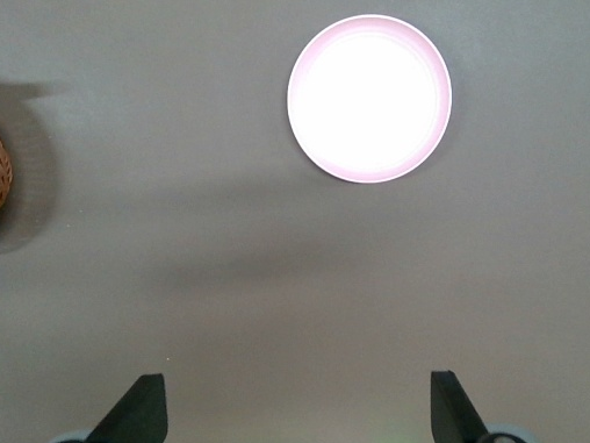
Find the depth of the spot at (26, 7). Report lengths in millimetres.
576
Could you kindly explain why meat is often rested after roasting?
Resting lets the juices settle back through the meat, so less runs out when it is carved.
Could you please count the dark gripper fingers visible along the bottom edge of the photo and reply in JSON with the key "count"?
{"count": 2}
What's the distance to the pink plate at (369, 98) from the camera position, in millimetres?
540
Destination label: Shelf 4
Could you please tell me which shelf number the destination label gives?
The label gives shelf 4.
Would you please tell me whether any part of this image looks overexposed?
Yes, the middle of the round plate is washed out to plain white.
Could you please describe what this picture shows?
A round pink-rimmed plate rests on a plain grey surface, with part of a brown woven object at the left edge and two dark gripper fingers at the bottom.
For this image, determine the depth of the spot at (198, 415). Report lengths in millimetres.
696
